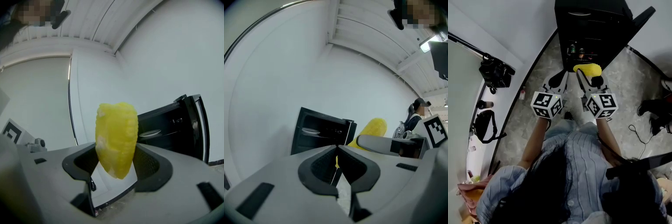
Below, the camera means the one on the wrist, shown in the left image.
Q1. Of the plate at pixel (149, 133) and the spot at pixel (170, 109), which is a longer way from the camera? Tell me briefly.
A1. The plate at pixel (149, 133) is deeper.

Q2. whats closer to the camera the spot at pixel (144, 98) or the spot at pixel (73, 106)
Tell me briefly.
A2. The spot at pixel (73, 106) is in front.

Q3. So how far is the plate at pixel (149, 133) from the spot at pixel (170, 109)? A rough figure will do. Tell me briefly.
A3. About 264 millimetres apart.

Q4. From this vantage point, how far off is the spot at pixel (86, 93)? A rough figure will do. Tell me briefly.
A4. It's 801 millimetres away.

Q5. What's the range from the camera to the spot at pixel (142, 69)? A rough figure will do. Tell me briefly.
A5. Somewhere near 924 millimetres.

Q6. How far does the spot at pixel (110, 65) lie from the point of view of this shot? A rough figure will do. Tell me briefly.
A6. Somewhere near 1201 millimetres.

Q7. Is the spot at pixel (170, 75) less than 250 millimetres out from the lens?
A7. no

